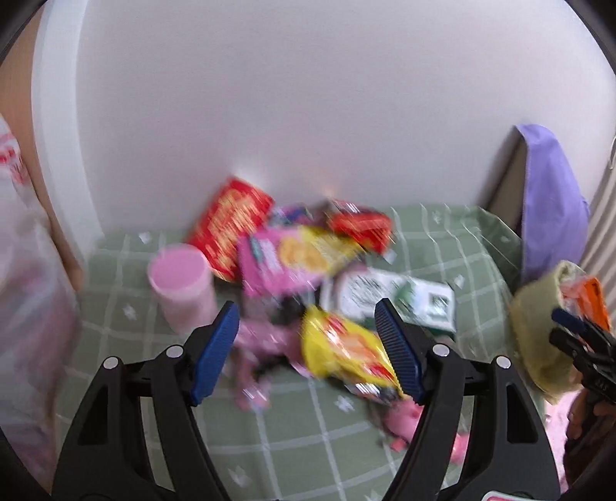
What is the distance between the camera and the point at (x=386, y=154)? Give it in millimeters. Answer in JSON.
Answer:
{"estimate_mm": 248}
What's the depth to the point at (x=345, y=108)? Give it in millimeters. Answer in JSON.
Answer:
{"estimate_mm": 203}
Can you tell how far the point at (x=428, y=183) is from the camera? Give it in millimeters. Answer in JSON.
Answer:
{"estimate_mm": 286}
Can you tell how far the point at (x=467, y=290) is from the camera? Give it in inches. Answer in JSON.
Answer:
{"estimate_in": 10.1}
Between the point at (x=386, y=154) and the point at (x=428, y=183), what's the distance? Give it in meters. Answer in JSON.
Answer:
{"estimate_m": 0.087}
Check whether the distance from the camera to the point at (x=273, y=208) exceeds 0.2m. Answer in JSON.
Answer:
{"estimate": true}
